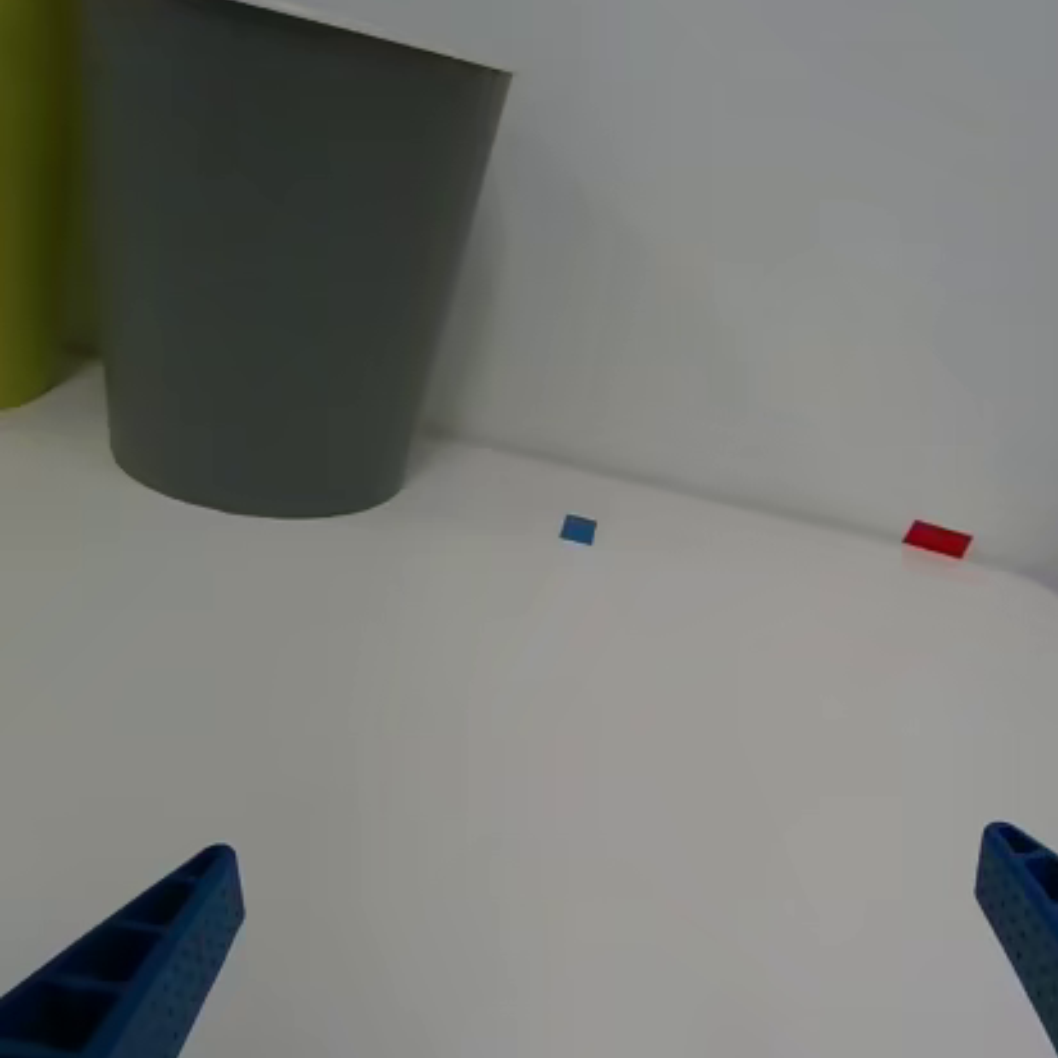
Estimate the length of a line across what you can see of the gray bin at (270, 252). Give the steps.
Real size ≈ 23.5 cm
Edges: (166, 492), (293, 17)
Size in the image = √((293 - 166)² + (492 - 17)²) = 492 px
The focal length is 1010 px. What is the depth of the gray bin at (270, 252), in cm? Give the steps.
Distance from the camera = focal length × real size / size in the image = 1010 × 23.5 / 492 = 48.2 cm
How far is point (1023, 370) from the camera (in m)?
0.618
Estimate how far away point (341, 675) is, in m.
0.406
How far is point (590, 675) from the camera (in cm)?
45.2
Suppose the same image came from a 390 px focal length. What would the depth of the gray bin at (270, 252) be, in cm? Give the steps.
Distance from the camera = focal length × real size / size in the image = 390 × 23.5 / 492 = 18.6 cm
